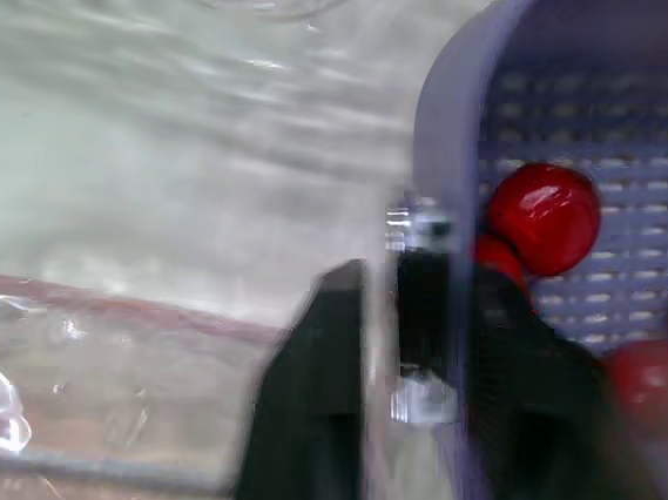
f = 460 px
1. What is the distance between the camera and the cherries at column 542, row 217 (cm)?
11.6 cm
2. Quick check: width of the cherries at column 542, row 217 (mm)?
26 mm
